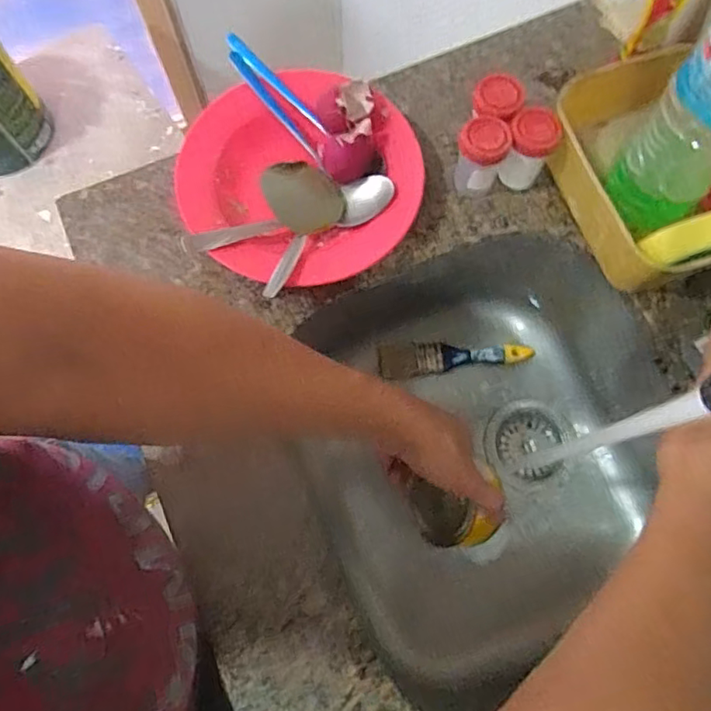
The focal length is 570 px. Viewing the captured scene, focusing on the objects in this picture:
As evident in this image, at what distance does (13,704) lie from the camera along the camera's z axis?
218mm

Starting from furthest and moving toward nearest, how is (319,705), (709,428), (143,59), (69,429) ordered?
(143,59) > (319,705) > (709,428) > (69,429)

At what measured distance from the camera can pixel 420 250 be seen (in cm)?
52.8

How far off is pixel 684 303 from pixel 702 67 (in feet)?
0.67

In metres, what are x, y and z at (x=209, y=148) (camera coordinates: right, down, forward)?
(-0.132, -0.188, 0.518)

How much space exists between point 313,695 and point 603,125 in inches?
22.35

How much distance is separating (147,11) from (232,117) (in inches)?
37.08

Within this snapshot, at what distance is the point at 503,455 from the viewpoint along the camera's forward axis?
69.4cm

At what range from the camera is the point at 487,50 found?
592mm

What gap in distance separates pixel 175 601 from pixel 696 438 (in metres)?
0.34

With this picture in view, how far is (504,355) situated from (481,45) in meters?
0.34

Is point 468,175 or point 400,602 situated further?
point 400,602

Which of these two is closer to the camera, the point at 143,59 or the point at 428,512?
the point at 428,512

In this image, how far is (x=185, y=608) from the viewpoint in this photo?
1.211 ft

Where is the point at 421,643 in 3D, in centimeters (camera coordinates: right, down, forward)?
(7.3, 31.7, 62.9)

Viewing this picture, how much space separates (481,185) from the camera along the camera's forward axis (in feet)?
1.72

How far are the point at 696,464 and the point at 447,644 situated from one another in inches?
15.64

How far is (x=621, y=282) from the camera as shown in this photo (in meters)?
0.49

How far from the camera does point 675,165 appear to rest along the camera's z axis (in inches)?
18.07

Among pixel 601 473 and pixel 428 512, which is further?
pixel 601 473

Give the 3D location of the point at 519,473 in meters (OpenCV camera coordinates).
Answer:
(0.197, 0.142, 0.684)

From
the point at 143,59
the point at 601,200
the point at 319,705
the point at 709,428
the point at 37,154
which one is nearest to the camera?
the point at 709,428

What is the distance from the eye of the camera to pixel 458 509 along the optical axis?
1.608ft
